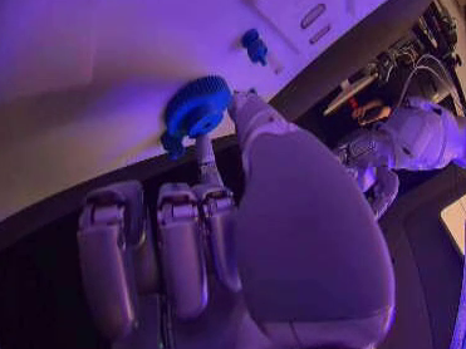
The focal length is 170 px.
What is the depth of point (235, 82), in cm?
15.4
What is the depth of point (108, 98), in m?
0.074
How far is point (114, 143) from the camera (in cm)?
11.0
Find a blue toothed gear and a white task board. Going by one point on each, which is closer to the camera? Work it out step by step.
Blue toothed gear: pixel (197, 108), depth ~ 12.8 cm
White task board: pixel (145, 5), depth ~ 4.8 cm
Depths: 4.8 < 12.8
Closer: white task board
